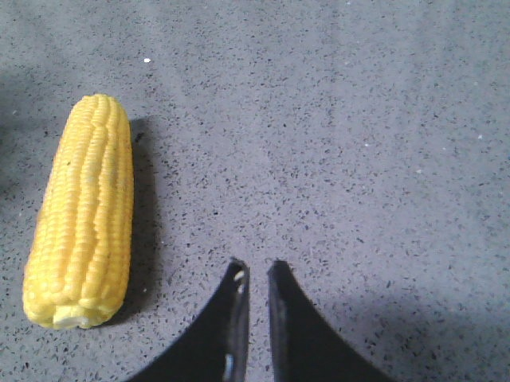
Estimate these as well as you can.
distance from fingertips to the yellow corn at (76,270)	10.9 centimetres
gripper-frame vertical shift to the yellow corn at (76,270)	down by 3.2 centimetres
